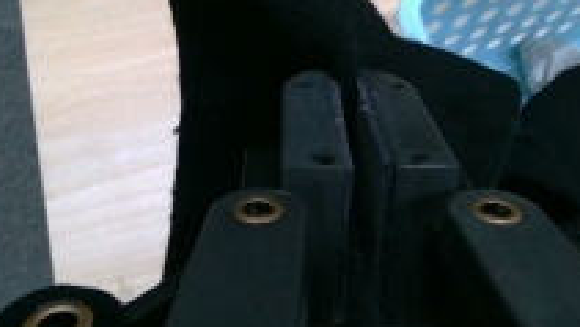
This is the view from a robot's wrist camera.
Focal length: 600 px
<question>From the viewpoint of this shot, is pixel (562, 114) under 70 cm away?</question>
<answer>Yep</answer>
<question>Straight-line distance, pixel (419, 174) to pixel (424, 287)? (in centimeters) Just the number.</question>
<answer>1.7</answer>
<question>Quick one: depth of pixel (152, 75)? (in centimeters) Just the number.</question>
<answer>33.3</answer>
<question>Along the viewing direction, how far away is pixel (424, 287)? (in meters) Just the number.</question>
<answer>0.087</answer>
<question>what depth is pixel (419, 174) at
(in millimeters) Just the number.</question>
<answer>82</answer>
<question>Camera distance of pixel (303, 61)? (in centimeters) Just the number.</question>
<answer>11.8</answer>
